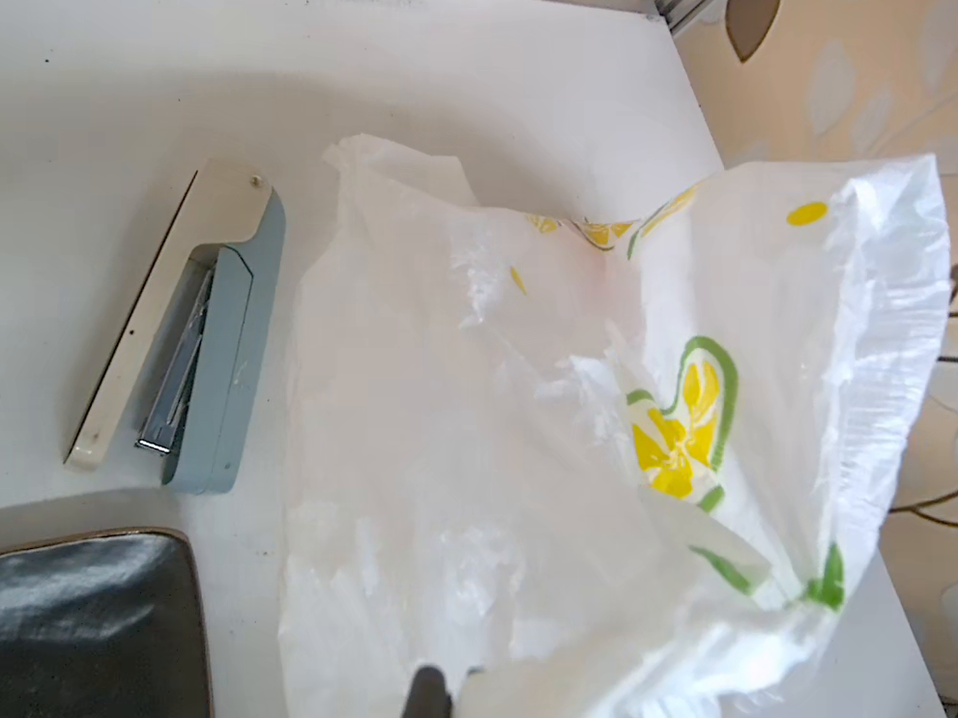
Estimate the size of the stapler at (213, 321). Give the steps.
Real size ~ 12.9 cm
Opposite edges: (157, 453), (271, 189)
Size in the image = sqrt((271 - 157)**2 + (453 - 189)**2) = 288 px
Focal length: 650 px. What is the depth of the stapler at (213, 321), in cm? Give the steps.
Depth = focal length * real size / size in the image = 650 * 12.9 / 288 = 29.1 cm
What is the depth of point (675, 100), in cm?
63.8
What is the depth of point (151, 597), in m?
0.27
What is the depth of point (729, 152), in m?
0.72
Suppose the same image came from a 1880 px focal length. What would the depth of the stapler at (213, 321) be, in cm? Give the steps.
Depth = focal length * real size / size in the image = 1880 * 12.9 / 288 = 84.2 cm
